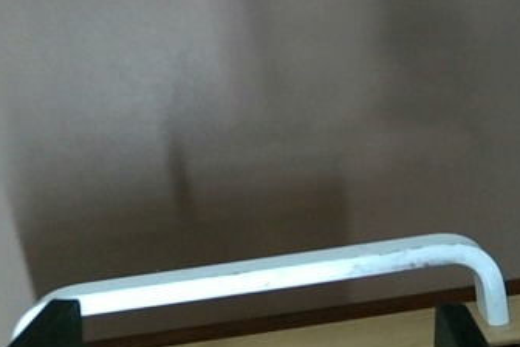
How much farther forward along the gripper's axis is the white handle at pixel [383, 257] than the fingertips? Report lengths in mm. Approximately 40 mm.
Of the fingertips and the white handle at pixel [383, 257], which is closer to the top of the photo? The white handle at pixel [383, 257].
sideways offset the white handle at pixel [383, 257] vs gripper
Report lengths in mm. Right by 39 mm.
